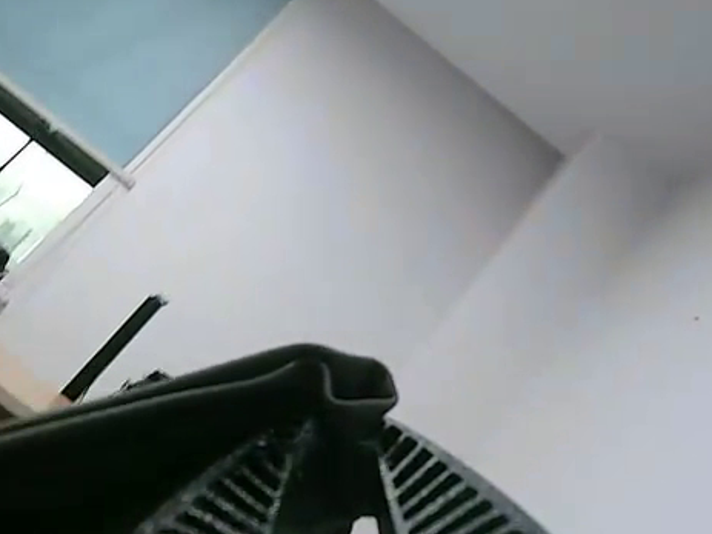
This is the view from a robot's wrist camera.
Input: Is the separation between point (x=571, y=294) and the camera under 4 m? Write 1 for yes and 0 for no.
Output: 1
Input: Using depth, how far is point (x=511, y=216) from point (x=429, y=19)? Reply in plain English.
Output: Just about 0.61 m.
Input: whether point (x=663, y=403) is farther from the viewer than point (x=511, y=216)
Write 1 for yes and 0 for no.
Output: 0
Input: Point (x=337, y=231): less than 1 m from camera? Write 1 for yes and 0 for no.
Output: 0
